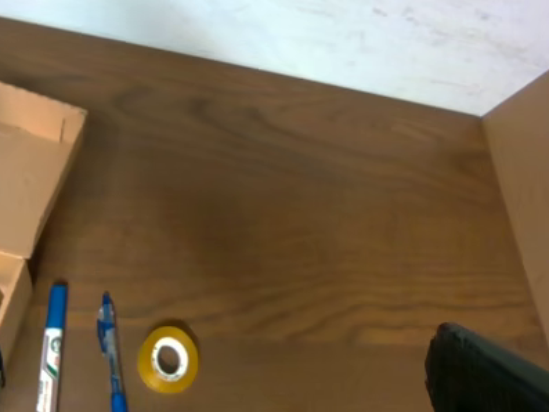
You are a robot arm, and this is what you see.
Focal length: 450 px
The forward offset of the tape roll from the gripper's fingertips along the approach axis is 22.4 cm.
The lateral offset of the tape roll from the gripper fingertips is 4.1 cm to the left.
The forward distance from the fingertips along the tool axis to the blue pen seen at 105,314 is 26.2 cm.
In the end effector frame, the vertical misalignment between the approach axis and the tape roll is 24.3 cm down.
The lateral offset of the blue pen seen at 105,314 from the gripper fingertips is 9.9 cm to the left.
